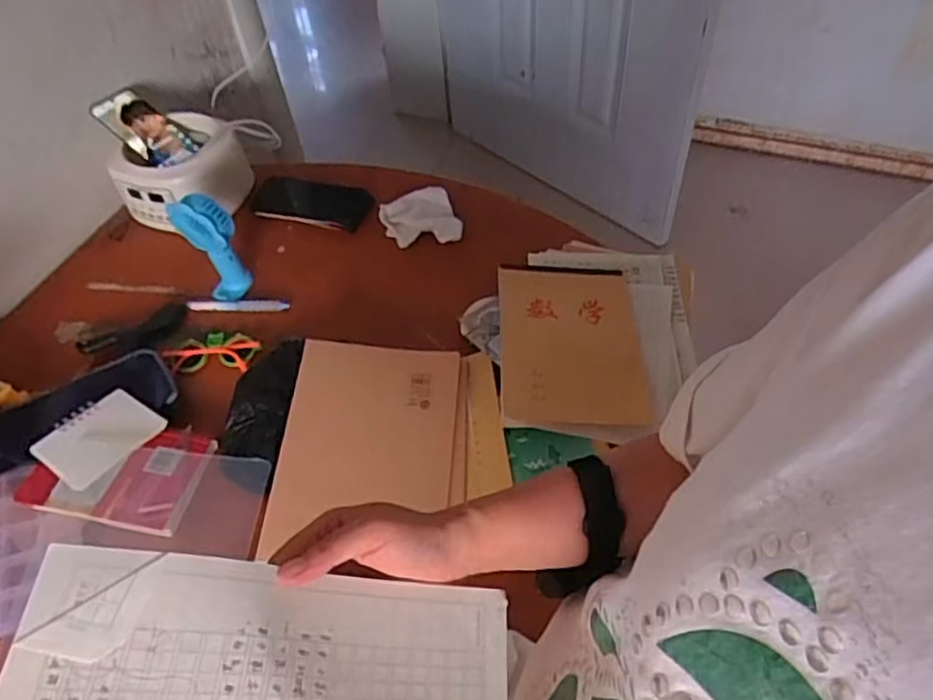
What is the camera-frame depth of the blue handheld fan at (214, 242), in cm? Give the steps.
Edge pixels: (186, 195), (245, 298)
Actual span parallel to the image plane ≈ 14.6 cm
Span in the image = √((245 - 186)² + (298 - 195)²) = 119 px
Focal length ≈ 660 px
Depth = focal length · actual span / span in the image = 660 · 14.6 / 119 = 81.0 cm
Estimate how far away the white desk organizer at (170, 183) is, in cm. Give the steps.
Edge pixels: (122, 204), (242, 144)
Actual span parallel to the image plane ≈ 18.8 cm
Span in the image = √((242 - 122)² + (204 - 144)²) = 134 px
Depth = focal length · actual span / span in the image = 660 · 18.8 / 134 = 92.6 cm
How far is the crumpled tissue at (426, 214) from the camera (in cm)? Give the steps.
Edge pixels: (379, 220), (461, 220)
Actual span parallel to the image plane ≈ 11.7 cm
Span in the image = 461 - 379 = 82 px
Depth = focal length · actual span / span in the image = 660 · 11.7 / 82 = 94.2 cm
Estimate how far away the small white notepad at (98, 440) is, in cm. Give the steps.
Edge pixels: (52, 473), (145, 404)
Actual span parallel to the image plane ≈ 12.0 cm
Span in the image = √((145 - 52)² + (473 - 404)²) = 116 px
Depth = focal length · actual span / span in the image = 660 · 12.0 / 116 = 68.3 cm
